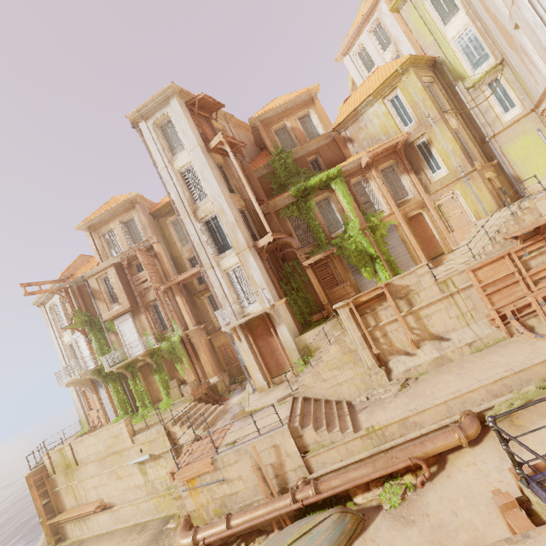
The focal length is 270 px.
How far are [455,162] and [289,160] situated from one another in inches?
446

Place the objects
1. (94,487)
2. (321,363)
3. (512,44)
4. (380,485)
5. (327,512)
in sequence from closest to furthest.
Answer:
(327,512), (380,485), (321,363), (512,44), (94,487)

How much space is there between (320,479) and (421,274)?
1008 cm

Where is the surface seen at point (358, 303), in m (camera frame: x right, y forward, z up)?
(4.24, 13.51, -1.50)

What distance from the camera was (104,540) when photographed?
16.0 m

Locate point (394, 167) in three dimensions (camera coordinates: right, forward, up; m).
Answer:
(8.79, 19.75, 7.62)

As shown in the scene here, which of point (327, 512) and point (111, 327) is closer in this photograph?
point (327, 512)

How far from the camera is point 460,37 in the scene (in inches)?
726

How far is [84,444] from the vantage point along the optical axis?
57.8 ft

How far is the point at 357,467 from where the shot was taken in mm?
10008

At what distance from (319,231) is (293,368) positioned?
937 cm

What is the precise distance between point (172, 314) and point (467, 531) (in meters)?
20.2

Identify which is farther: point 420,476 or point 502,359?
point 502,359

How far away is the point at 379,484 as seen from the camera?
9.98 metres

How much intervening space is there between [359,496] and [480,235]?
14.2m

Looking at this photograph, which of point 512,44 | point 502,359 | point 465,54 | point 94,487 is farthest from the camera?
point 465,54

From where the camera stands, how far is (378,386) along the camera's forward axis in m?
13.1

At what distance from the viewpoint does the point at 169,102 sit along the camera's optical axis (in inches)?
737

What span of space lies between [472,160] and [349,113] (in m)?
9.06

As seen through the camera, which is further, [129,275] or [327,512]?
[129,275]

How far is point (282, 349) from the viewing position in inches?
648

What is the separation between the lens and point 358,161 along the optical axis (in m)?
19.3

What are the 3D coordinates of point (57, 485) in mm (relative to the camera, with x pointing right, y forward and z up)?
(-14474, 18344, -14245)
